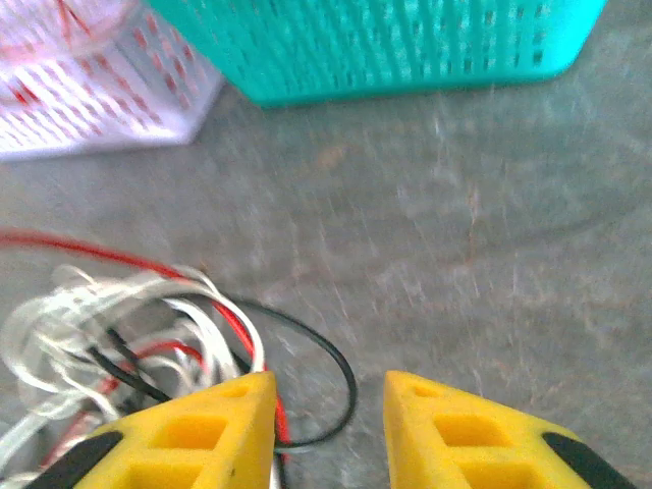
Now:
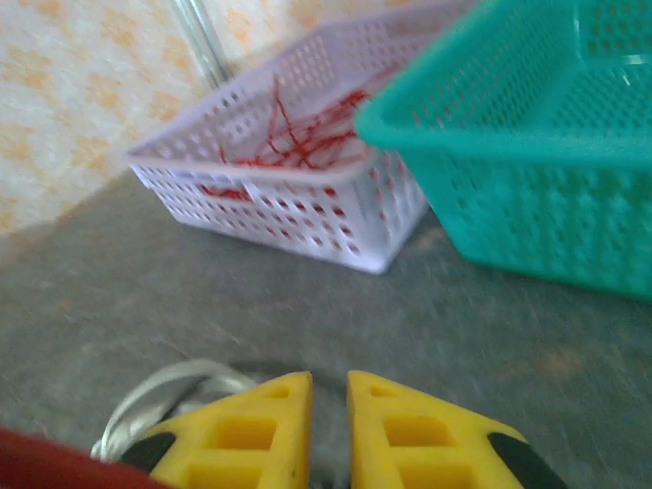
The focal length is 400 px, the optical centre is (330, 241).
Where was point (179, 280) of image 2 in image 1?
[8, 207]
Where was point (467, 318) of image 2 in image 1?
[263, 149]
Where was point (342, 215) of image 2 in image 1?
[127, 85]
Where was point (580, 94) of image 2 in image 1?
out of view
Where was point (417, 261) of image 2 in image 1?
[222, 120]
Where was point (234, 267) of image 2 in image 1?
[61, 178]
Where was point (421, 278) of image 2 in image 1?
[226, 132]
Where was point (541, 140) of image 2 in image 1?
out of view
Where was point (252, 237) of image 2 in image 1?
[70, 146]
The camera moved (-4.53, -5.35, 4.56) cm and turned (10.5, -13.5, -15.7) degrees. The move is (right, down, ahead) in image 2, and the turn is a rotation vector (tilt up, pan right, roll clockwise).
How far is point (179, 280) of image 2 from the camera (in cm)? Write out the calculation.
In image 1: (8, 207)
Lens distortion: small
Corrected for the turn = (8, 207) rotated by (-10.5, 13.5, 15.7) degrees = (151, 218)
Shift in y = 218 − 280 = -62 px
Pixels from centre = 218 − 241 = -23 px
Depth = (focal length × move down − pixels from centre × move ahead) ÷ shift = (400 × (-5.35) − (-23) × 4.56) ÷ (-62) = (-2140 − (-104.88)) ÷ (-62) = -2035.12 ÷ (-62) = 32.8 cm
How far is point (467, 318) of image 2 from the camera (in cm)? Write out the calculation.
In image 1: (263, 149)
Lens distortion: small
Corrected for the turn = (263, 149) rotated by (-10.5, 13.5, 15.7) degrees = (374, 222)
Shift in y = 222 − 318 = -96 px
Pixels from centre = 222 − 241 = -19 px
Depth = (focal length × move down − pixels from centre × move ahead) ÷ shift = (400 × (-5.35) − (-19) × 4.56) ÷ (-96) = (-2140 − (-86.64)) ÷ (-96) = -2053.36 ÷ (-96) = 21.4 cm
